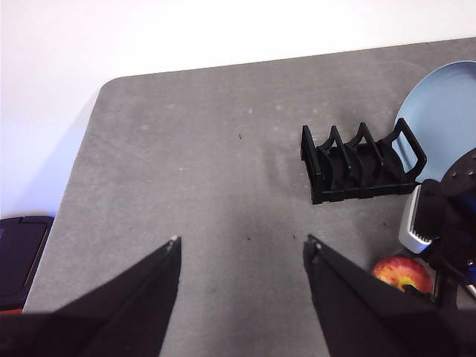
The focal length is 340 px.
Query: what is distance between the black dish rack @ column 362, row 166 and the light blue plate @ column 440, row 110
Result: ~15.8 centimeters
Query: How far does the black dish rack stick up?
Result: I'd say 7.8 centimeters.
